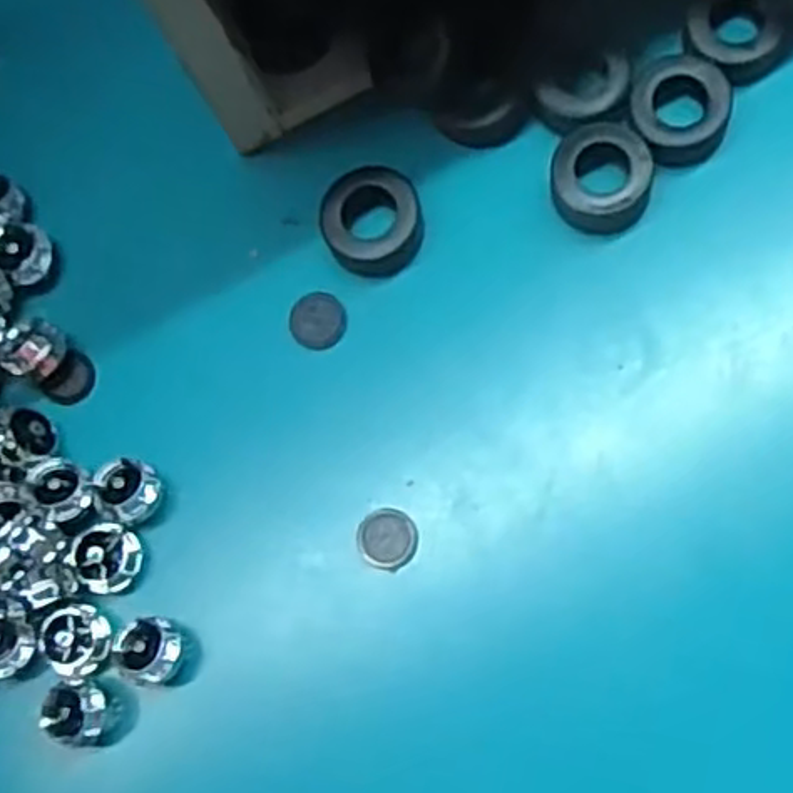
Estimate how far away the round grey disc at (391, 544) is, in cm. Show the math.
Endpoints: (387, 507), (387, 572)
Actual size ≈ 2.4 cm
Size in the image = 572 - 507 = 65 px
Focal length ≈ 1020 px
Depth = focal length × actual size / size in the image = 1020 × 2.4 / 65 = 37.7 cm
